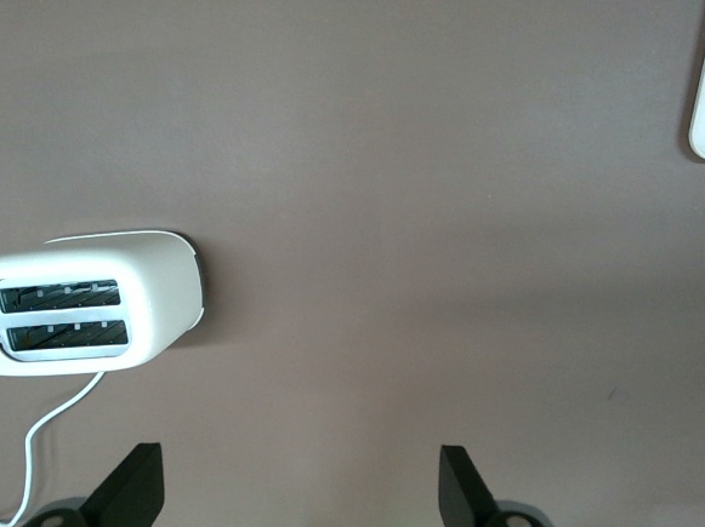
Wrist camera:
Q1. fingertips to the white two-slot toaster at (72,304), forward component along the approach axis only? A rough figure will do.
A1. 34 cm

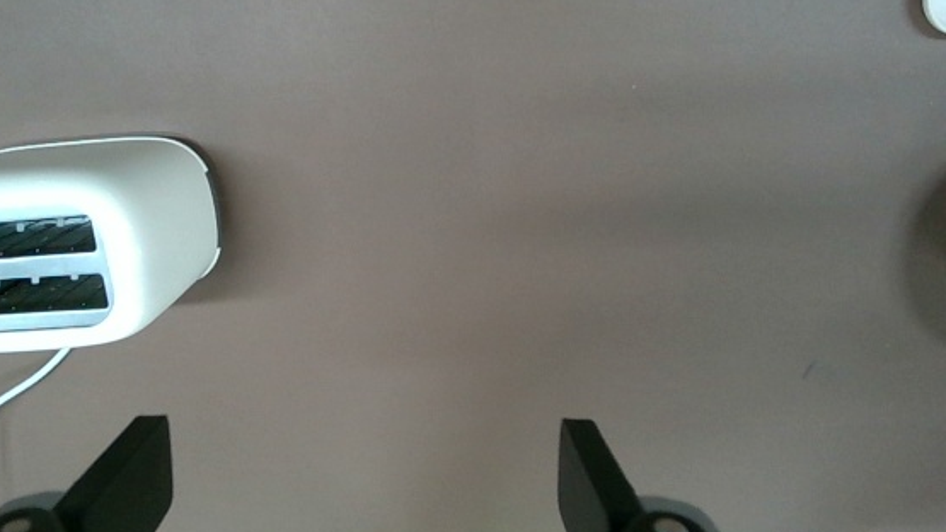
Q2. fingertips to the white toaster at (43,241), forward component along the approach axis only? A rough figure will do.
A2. 33 cm

